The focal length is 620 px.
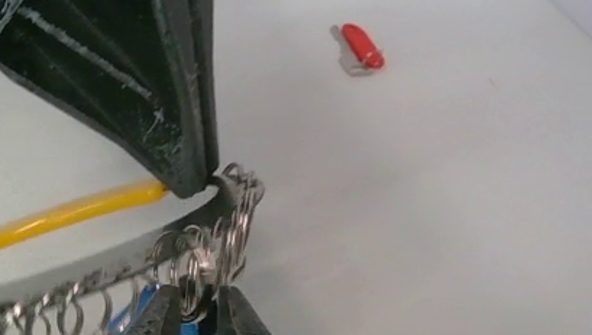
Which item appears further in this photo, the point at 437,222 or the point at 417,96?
the point at 417,96

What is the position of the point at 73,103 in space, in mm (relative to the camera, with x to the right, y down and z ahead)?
(-69, -20, 187)

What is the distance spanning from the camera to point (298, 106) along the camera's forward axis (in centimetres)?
42.8

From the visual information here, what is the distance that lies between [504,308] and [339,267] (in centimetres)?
10.8

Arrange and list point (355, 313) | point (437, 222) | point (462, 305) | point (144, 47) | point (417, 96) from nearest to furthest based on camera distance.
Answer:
point (144, 47) < point (355, 313) < point (462, 305) < point (437, 222) < point (417, 96)

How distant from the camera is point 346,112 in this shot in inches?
17.50

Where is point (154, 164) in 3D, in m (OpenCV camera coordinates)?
(-0.046, -0.001, 0.198)

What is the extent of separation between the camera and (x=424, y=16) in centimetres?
56.2

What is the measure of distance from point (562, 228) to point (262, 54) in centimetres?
23.9

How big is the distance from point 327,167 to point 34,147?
0.179m

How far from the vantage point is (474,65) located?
54.3 centimetres

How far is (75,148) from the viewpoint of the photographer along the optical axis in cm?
33.4

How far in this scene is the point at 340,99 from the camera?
1.479 feet

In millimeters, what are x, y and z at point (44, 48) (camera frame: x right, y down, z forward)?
(-74, -35, 179)

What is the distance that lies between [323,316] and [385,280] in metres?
0.051

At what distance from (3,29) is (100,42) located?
28 mm

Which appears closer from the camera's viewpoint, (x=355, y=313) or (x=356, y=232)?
(x=355, y=313)

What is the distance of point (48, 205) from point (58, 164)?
28mm

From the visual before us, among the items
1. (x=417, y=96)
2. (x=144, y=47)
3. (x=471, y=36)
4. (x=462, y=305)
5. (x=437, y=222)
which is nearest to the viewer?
(x=144, y=47)

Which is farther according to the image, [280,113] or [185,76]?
[280,113]

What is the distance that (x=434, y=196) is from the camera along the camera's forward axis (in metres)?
0.425

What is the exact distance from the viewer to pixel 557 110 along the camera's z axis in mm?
548

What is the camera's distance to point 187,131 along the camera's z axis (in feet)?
0.614
